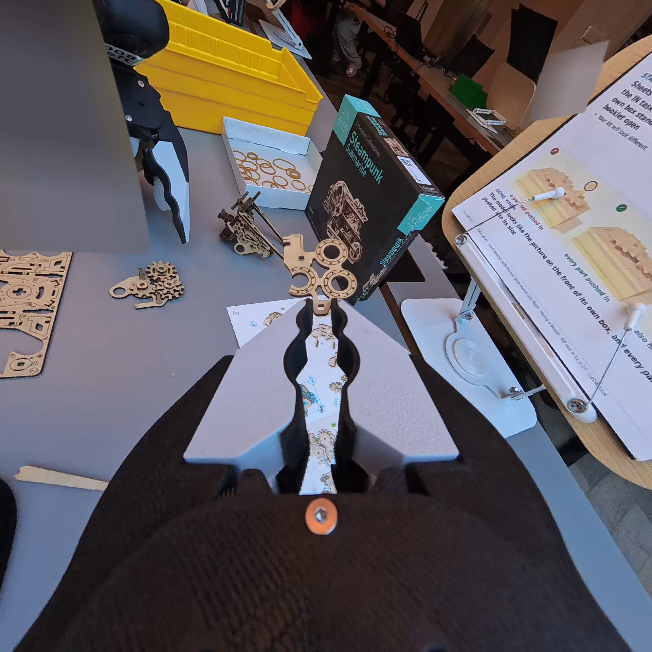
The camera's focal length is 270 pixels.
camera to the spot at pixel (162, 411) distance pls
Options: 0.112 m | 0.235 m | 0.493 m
0.235 m

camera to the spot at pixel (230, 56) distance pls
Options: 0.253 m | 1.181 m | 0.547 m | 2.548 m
0.547 m

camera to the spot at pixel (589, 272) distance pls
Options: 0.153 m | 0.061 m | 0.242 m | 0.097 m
0.242 m

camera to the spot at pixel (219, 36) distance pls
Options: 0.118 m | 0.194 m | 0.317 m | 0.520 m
0.520 m

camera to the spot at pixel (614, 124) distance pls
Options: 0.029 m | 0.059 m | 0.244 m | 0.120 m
0.244 m

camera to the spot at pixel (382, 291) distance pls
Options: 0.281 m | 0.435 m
0.435 m

